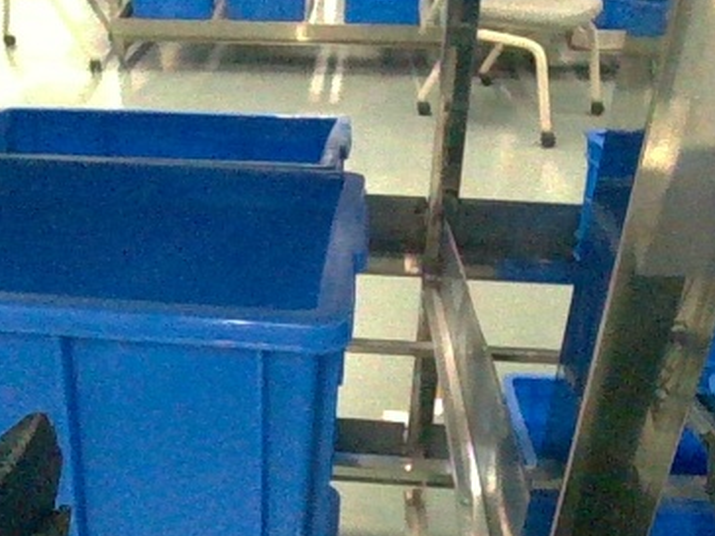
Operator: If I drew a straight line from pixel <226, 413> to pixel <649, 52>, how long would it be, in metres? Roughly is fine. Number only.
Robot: 0.25
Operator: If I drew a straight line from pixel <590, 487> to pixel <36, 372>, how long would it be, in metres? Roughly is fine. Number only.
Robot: 0.26
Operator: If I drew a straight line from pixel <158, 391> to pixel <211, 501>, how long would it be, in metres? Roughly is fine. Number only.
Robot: 0.07
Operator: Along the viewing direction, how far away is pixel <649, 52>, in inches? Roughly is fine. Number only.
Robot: 9
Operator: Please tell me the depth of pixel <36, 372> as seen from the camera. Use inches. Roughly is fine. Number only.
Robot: 15
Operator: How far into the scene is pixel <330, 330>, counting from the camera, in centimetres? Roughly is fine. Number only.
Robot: 36
